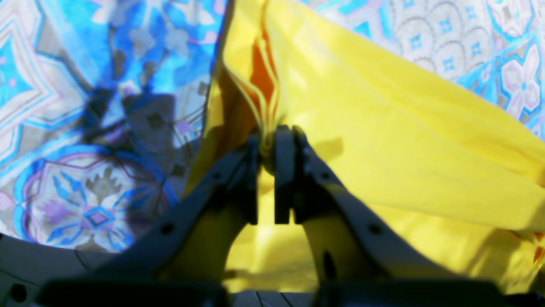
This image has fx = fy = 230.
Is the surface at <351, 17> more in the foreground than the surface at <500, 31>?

yes

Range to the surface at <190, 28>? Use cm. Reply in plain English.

Its depth is about 11.9 centimeters.

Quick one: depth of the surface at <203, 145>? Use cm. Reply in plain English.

About 13.3 centimeters.

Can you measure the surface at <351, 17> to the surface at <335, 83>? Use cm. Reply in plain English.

The distance is about 4.2 centimeters.

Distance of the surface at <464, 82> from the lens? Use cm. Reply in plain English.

The camera is 17.9 centimeters from the surface at <464, 82>.

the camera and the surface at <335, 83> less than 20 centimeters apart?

yes

